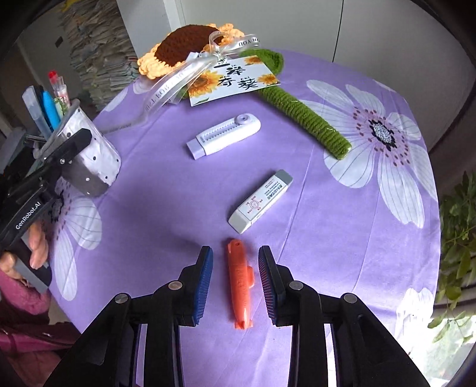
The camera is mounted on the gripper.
Q: Should the photographer's focus distance for the white eraser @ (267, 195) be set farther or nearer compared with that for the crocheted sunflower?
A: nearer
Q: To set a cup at the far right of the pair in the image, next to which object should it go, the white eraser or the crocheted sunflower?
A: the white eraser
Q: With one ping from a sonar on the camera, would it pick up the echo off the crocheted sunflower after the one off the white eraser?
A: yes
Q: Cutting away the image from the bottom up, is the white eraser gone before the crocheted sunflower?
A: yes
Q: If a plate must go to the left of both the white eraser and the crocheted sunflower in the image, which one must it go beside, the white eraser or the crocheted sunflower?
A: the crocheted sunflower
